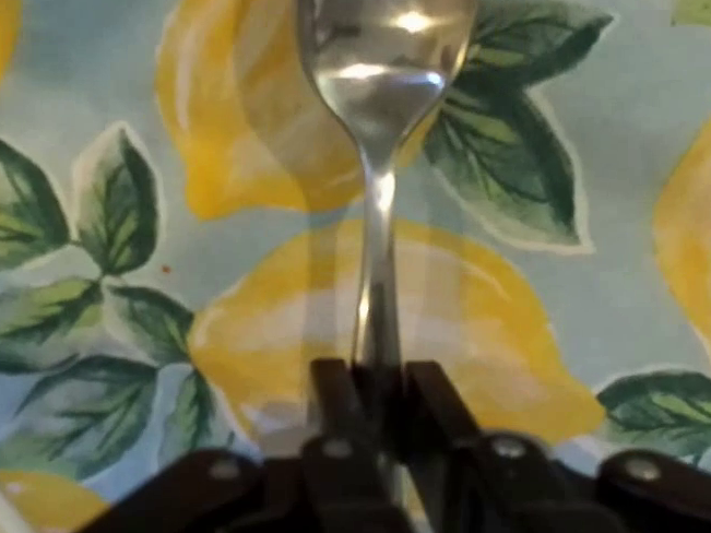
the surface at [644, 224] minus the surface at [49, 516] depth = 0.034 meters
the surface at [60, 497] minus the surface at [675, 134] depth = -0.037 meters
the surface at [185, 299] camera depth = 0.181 meters
